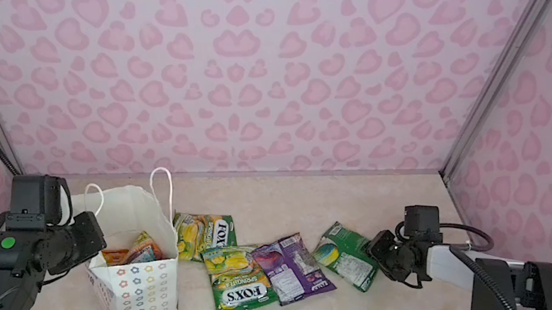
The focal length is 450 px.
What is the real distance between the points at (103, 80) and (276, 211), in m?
0.529
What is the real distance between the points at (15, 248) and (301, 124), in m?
0.824
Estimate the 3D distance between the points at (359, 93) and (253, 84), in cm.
25.7
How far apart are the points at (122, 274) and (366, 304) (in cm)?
55.5
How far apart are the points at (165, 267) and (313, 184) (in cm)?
61.0
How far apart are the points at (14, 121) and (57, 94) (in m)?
0.150
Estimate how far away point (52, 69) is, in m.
1.014
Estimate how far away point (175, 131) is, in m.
1.156
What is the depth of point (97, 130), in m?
1.143
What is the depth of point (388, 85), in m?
1.066
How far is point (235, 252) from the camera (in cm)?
102.2
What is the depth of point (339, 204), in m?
1.174
